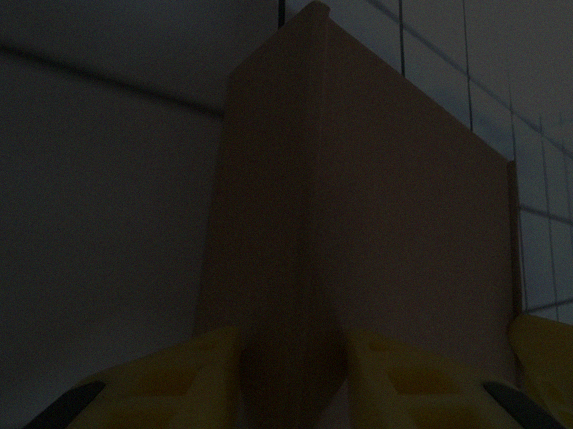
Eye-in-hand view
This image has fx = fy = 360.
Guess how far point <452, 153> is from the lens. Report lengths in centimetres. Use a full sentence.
Measured from the camera, point <452, 153> is 15.1 cm away.
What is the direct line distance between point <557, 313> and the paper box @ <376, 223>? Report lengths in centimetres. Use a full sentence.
Measured in 3D, the distance from point <557, 313> to the paper box @ <376, 223> is 41.0 cm.
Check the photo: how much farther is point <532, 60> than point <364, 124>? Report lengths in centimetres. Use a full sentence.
Subtracting the depth of point <364, 124> from that of point <532, 60> gives 30.8 cm.
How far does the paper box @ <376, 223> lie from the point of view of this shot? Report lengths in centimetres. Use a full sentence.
The depth of the paper box @ <376, 223> is 11.2 cm.
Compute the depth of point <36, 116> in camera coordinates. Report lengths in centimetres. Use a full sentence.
In this image, the depth of point <36, 116> is roughly 9.8 cm.
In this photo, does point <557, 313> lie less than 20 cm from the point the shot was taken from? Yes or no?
No
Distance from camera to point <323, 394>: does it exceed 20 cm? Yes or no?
No
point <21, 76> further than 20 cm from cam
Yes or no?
No
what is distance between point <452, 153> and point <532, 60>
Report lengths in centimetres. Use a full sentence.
Point <452, 153> and point <532, 60> sit about 38.5 cm from each other.
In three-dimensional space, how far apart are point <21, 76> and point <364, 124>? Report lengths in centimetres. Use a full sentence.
Point <21, 76> and point <364, 124> sit about 10.0 cm from each other.
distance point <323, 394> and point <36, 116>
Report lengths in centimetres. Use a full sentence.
Between point <323, 394> and point <36, 116>, the distance is 10.7 cm.
